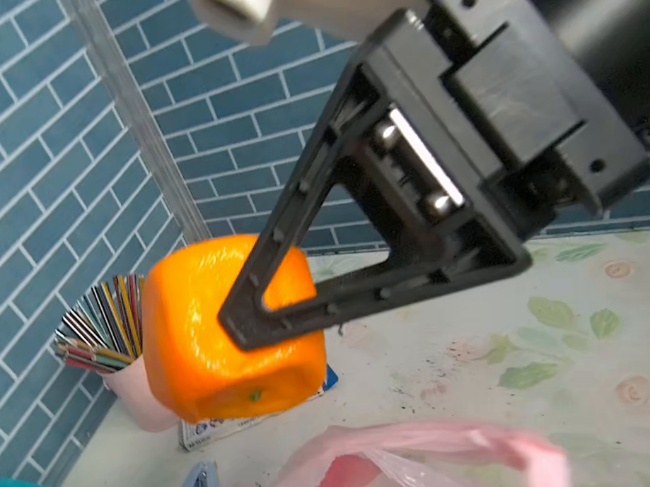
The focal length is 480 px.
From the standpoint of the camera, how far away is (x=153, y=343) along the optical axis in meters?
0.156

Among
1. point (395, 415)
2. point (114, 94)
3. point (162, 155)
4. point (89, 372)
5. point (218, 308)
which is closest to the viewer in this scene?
point (218, 308)

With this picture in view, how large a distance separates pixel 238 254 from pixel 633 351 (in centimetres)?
48.3

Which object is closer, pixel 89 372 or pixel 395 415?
pixel 395 415

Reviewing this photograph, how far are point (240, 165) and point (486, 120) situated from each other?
711mm

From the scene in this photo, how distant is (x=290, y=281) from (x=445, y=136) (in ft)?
0.185

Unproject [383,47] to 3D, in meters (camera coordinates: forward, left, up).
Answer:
(0.126, -0.011, 0.041)

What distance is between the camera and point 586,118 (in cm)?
12.1

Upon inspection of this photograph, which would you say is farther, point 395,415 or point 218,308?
point 395,415

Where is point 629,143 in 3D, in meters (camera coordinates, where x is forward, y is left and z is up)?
(0.121, -0.058, 0.016)

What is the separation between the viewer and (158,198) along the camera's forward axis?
834 mm

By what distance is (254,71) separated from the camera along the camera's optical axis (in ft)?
2.326

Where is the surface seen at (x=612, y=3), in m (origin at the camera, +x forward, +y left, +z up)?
(0.142, -0.061, 0.049)

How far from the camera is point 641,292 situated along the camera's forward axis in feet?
1.895

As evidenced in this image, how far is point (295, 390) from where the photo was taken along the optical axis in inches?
6.56

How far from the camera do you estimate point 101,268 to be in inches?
27.41

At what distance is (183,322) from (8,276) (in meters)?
0.544

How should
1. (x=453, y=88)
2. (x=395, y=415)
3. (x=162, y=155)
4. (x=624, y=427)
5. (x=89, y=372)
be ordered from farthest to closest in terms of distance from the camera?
(x=162, y=155), (x=89, y=372), (x=395, y=415), (x=624, y=427), (x=453, y=88)

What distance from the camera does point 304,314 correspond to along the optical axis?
5.93 inches

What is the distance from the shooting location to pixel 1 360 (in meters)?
0.524

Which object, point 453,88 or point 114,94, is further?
point 114,94

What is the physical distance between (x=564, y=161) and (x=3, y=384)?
63.8 cm

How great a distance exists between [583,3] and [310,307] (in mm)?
93
